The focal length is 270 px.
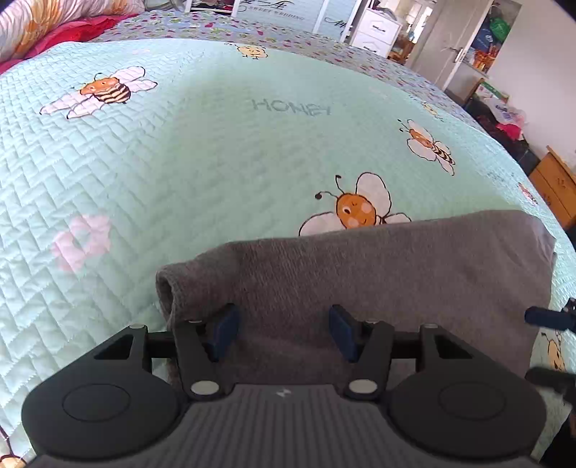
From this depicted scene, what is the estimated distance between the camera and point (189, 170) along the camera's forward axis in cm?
21.0

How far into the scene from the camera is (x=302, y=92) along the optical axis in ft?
1.280

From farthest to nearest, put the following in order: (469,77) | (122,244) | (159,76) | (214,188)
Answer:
1. (469,77)
2. (159,76)
3. (214,188)
4. (122,244)

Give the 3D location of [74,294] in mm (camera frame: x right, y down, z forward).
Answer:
(-125, 29, 122)

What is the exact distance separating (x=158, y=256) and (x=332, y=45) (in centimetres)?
113.2

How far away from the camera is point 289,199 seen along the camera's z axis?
0.729 ft

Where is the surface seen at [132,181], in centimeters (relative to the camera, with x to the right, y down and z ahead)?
(-12.0, -5.0, 18.5)

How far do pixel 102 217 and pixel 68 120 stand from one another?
0.587ft

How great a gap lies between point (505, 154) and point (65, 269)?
1.275 m

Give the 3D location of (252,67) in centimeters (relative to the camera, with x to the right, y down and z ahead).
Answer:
(-5.8, -32.7, 41.4)

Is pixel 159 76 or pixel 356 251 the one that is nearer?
pixel 356 251

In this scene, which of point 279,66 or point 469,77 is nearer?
point 279,66

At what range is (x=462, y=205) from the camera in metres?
0.325

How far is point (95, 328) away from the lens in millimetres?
117

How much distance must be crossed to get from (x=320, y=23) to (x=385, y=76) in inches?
55.38

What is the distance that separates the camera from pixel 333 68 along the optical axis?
57.4 centimetres

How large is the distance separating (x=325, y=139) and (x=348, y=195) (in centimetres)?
9.6

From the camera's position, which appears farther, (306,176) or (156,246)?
(306,176)

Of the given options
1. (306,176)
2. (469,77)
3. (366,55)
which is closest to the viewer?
(306,176)

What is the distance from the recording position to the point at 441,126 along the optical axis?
56.6 centimetres

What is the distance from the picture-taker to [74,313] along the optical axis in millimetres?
117

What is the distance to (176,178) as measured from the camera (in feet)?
0.657

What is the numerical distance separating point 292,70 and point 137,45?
35.8 centimetres
